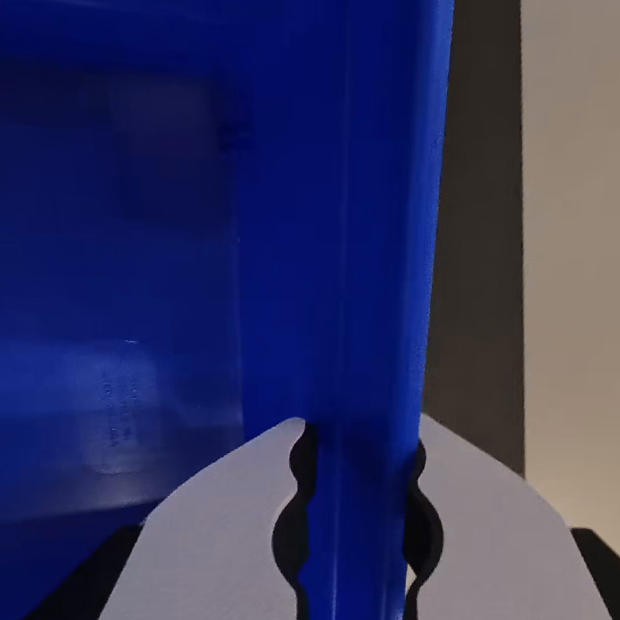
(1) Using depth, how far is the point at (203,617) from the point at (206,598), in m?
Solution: Approximately 0.004 metres.
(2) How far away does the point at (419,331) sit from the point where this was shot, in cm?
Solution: Approximately 11.0 centimetres.
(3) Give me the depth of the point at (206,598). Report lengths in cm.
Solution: That's 7.5 centimetres.
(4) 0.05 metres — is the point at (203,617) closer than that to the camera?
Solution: No
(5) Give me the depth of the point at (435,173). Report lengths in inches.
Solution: Approximately 4.3 inches.
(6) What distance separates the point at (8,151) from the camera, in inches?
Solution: I'd say 6.9 inches.
